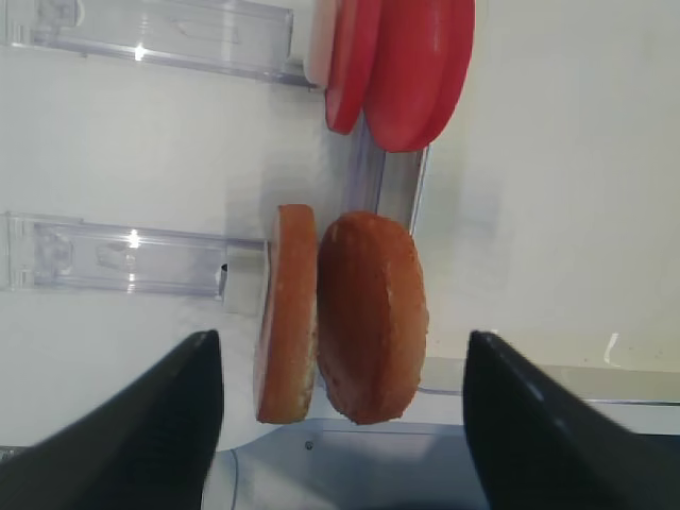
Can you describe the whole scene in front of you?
Two brownish-orange pieces stand side by side near the dark tips of my gripper, with bright red pieces further up. Clear plastic rails run across a white surface on the left, and a plain pale area is on the right.
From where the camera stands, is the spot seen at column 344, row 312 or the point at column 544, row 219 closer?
the spot seen at column 344, row 312
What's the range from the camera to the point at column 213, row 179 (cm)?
26.6 centimeters
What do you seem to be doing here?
I seem to be reaching for the brownish-orange pieces that sit by a clear plastic rail.
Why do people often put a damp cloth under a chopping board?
To stop it slipping
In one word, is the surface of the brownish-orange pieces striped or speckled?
Speckled
